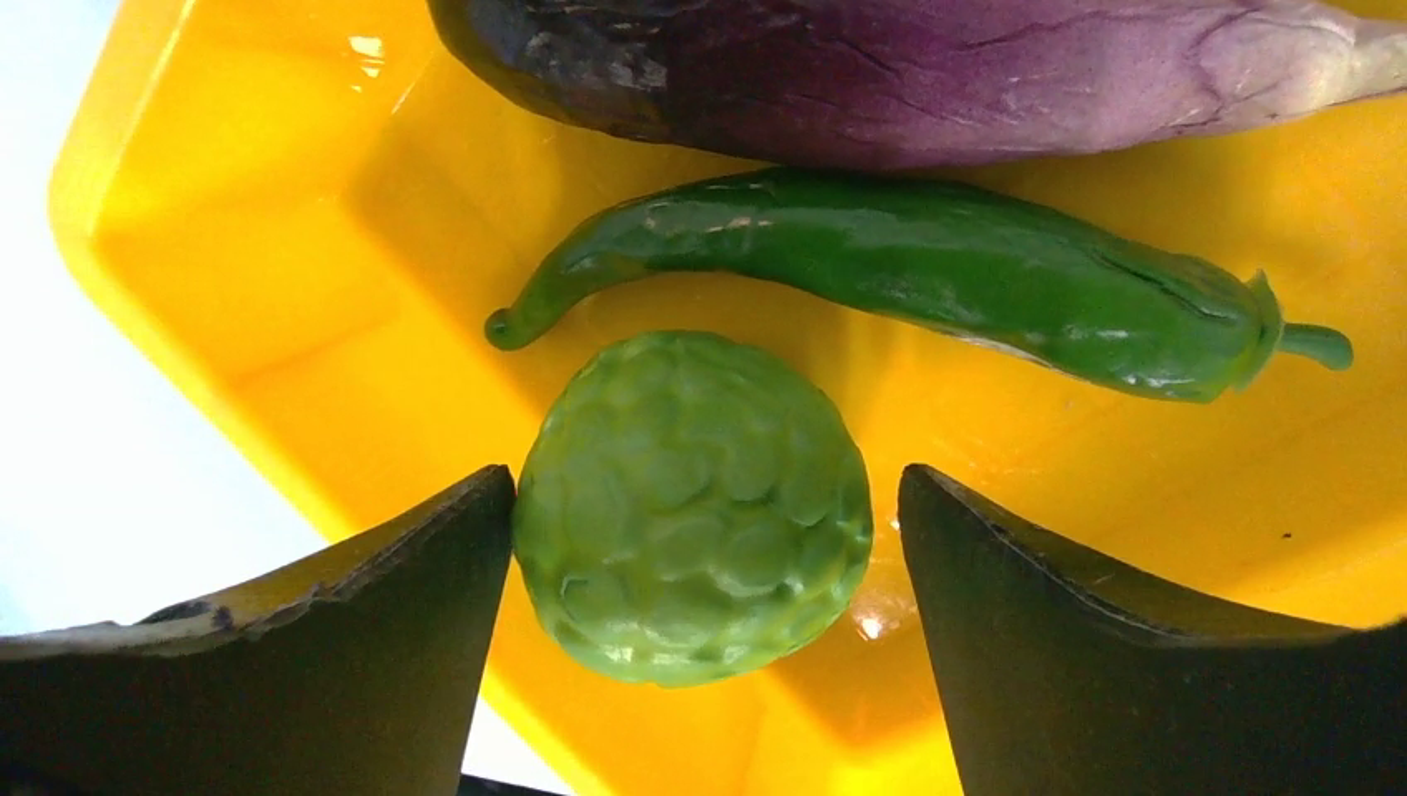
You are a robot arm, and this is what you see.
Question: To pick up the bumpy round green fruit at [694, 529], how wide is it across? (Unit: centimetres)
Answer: Approx. 6.4 cm.

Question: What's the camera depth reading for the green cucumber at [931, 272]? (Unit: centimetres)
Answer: Approx. 12.8 cm.

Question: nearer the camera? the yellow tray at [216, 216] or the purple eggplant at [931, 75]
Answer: The purple eggplant.

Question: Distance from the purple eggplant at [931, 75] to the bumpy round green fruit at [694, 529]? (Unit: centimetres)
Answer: Approx. 8.0 cm.

